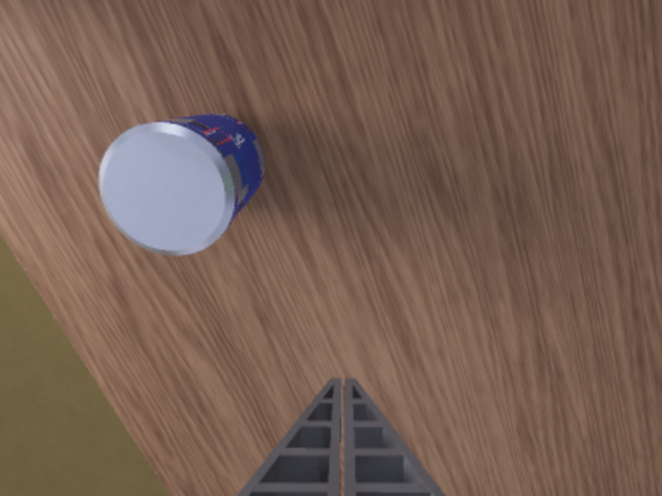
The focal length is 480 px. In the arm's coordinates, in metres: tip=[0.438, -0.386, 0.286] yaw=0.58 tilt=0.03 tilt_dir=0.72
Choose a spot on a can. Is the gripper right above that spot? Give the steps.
Can: at (180, 181)
Going straight down, the gripper lands at: (337, 227)
Offset right in the image ≈ -0.077 m
Offset up in the image ≈ 0.055 m
Image right, in the arm's axes = (cos(yaw), sin(yaw)) = (cos(0.58), sin(0.58)) = (0.836, 0.548)
Image up, in the arm's axes = (-sin(yaw), cos(yaw)) = (-0.548, 0.836)
Move = offset right × image right + offset up × image up = -0.077 × (0.836, 0.548) + 0.055 × (-0.548, 0.836) = (-0.095, 0.004) m
New position = tip + move = (0.438, -0.386) + (-0.095, 0.004) = (0.343, -0.382) m
Length of the move = √((-0.095)² + 0.004²) = 0.095 m
Lined up (within 0.02 m)? 0.095 ≥ 0.02, so no
